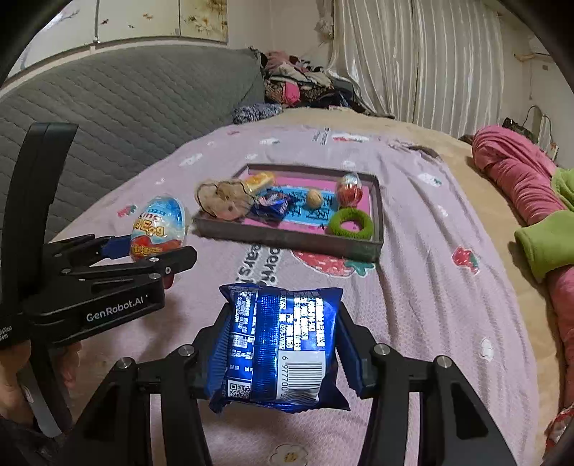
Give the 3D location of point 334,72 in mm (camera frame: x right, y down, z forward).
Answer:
(559, -2009, 1837)

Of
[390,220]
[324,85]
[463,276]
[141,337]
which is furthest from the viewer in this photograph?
[324,85]

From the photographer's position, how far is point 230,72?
3.397 ft

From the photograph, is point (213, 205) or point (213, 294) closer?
point (213, 294)

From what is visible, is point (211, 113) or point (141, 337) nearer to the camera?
point (141, 337)

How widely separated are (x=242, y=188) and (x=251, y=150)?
315 mm

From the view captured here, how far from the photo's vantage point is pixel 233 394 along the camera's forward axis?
0.260ft

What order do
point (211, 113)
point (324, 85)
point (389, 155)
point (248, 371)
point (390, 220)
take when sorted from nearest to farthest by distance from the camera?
point (248, 371), point (390, 220), point (389, 155), point (211, 113), point (324, 85)

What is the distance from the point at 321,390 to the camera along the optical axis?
0.273 ft

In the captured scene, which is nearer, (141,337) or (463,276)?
(141,337)

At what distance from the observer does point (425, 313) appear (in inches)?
8.46

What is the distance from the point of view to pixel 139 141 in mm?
630

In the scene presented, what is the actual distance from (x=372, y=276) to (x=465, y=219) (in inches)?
11.82

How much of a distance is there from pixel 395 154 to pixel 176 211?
67.2cm

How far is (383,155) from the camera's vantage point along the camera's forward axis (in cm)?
57.1

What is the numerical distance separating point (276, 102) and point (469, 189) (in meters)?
1.55

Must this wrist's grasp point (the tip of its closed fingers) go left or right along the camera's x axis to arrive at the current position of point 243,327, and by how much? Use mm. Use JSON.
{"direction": "left", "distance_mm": 20}

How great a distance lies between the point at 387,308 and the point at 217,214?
29.9 cm

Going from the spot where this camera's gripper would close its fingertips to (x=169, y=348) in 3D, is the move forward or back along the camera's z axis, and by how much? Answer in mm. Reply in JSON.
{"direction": "forward", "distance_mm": 70}

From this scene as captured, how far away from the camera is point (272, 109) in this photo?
4.073 feet

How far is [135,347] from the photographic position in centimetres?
19.5

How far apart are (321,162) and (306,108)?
1.28m

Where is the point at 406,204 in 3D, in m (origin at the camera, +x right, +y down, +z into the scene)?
(0.242, -0.092, 0.387)

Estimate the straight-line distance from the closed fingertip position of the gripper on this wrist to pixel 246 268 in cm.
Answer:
17.9

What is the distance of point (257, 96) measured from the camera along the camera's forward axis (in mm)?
1347

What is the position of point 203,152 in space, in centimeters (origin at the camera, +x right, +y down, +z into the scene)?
(-27.4, -33.3, 65.9)

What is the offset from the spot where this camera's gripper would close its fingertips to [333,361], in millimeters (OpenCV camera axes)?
(21, 15, -39)
